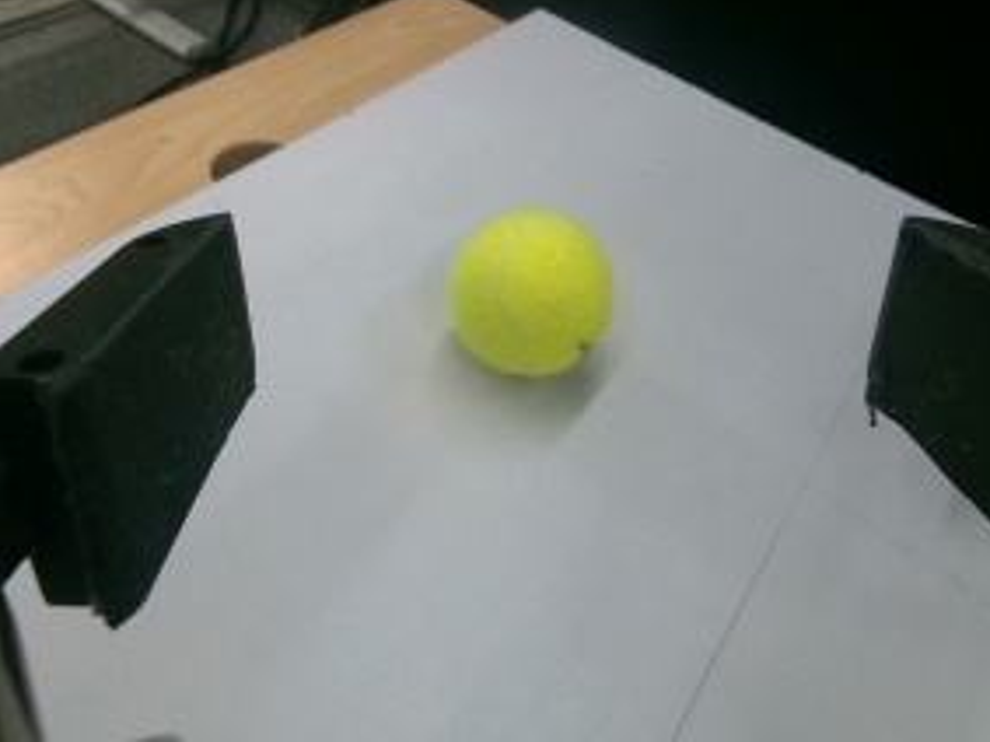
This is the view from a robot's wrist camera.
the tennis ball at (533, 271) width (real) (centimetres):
6.4
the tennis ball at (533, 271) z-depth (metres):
0.280
